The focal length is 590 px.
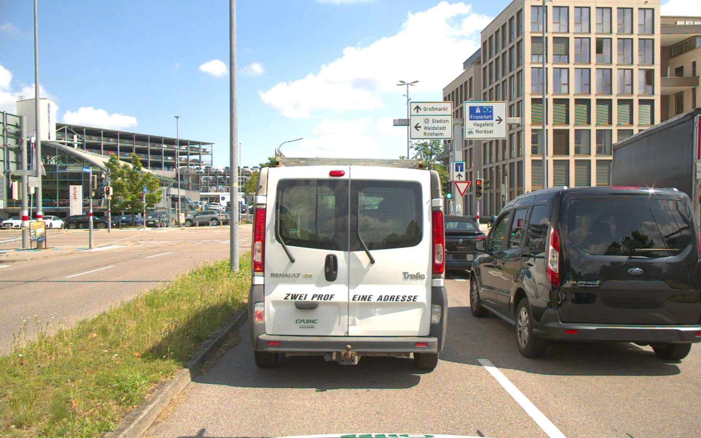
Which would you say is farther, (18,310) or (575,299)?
(18,310)

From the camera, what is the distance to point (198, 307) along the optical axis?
25.7ft

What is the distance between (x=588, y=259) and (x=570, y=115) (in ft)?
231

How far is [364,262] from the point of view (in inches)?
206

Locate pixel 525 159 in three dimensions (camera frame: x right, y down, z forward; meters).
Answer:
(20.33, -6.39, 70.73)

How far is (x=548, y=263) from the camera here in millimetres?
6112

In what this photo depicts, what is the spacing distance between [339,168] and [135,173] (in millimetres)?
54287

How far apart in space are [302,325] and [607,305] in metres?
2.96

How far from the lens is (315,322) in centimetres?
521

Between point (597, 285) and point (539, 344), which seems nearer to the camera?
point (597, 285)

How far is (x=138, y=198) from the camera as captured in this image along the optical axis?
54.6m

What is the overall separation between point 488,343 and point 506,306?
2.13 feet

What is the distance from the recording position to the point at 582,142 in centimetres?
7179

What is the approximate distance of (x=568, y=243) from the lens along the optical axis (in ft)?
19.5

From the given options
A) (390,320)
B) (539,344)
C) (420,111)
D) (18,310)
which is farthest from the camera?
(420,111)

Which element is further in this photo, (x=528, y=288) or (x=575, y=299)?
(x=528, y=288)

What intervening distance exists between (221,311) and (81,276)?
29.3 ft

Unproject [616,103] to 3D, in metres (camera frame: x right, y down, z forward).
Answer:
(31.60, -13.01, 71.66)

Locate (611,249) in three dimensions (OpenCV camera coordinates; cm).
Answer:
(250, 32, 579)

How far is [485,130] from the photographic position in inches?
1128

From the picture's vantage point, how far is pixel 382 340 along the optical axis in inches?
204

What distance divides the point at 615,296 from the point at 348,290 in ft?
8.81

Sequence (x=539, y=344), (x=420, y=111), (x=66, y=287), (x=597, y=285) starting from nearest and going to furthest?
1. (x=597, y=285)
2. (x=539, y=344)
3. (x=66, y=287)
4. (x=420, y=111)
